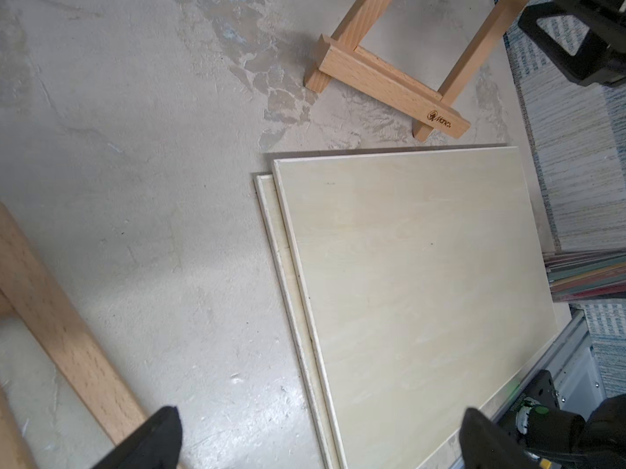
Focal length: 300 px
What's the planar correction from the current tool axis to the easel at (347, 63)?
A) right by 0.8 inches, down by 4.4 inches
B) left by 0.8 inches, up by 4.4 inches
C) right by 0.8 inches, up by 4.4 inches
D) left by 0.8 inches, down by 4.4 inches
C
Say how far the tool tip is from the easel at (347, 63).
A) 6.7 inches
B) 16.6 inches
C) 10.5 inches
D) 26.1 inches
C
